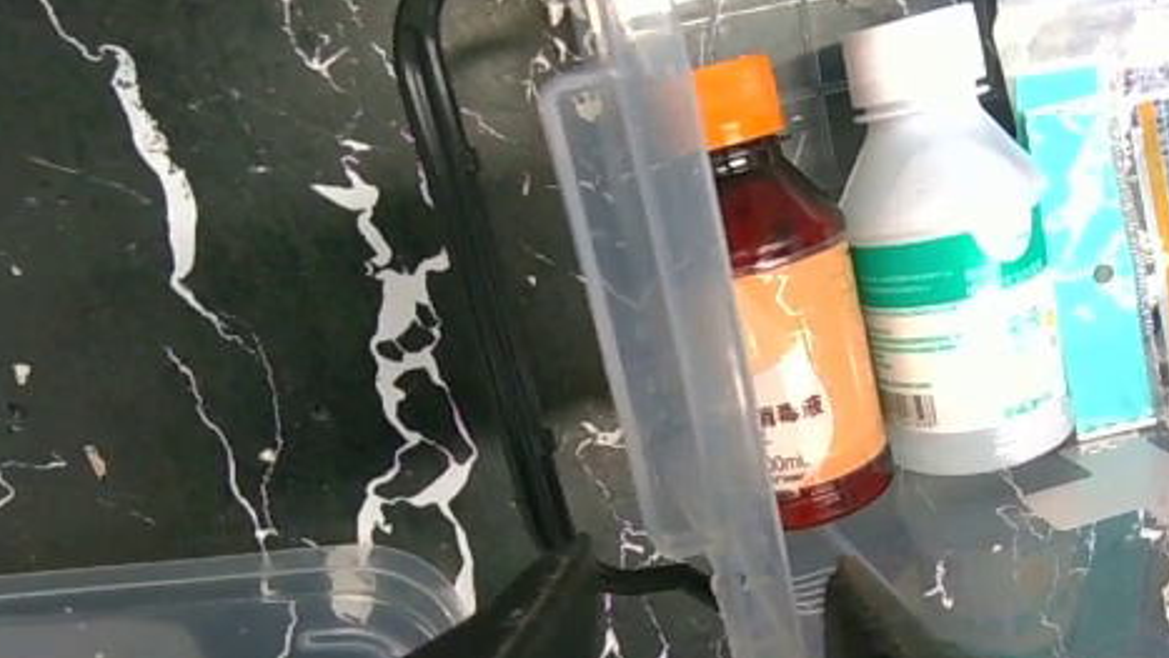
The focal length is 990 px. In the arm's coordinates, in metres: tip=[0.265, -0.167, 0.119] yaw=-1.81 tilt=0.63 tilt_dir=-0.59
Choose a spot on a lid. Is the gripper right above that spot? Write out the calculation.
Lid: at (739, 96)
Where the gripper would land: (706, 566)
Gap right in the image ≈ 0.022 m
Gap up in the image ≈ 0.071 m
Image right, in the arm's axes = (cos(yaw), sin(yaw)) = (cos(-1.81), sin(-1.81)) = (-0.237, -0.972)
Image up, in the arm's axes = (-sin(yaw), cos(yaw)) = (0.972, -0.237)
Move = gap right × image right + gap up × image up = 0.022 × (-0.237, -0.972) + 0.071 × (0.972, -0.237) = (0.064, -0.038) m
Target = tip + move = (0.265, -0.167) + (0.064, -0.038) = (0.329, -0.205) m
Length of the move = √(0.064² + (-0.038)²) = 0.074 m
Lined up (within 0.02 m)? 0.074 ≥ 0.02, so no
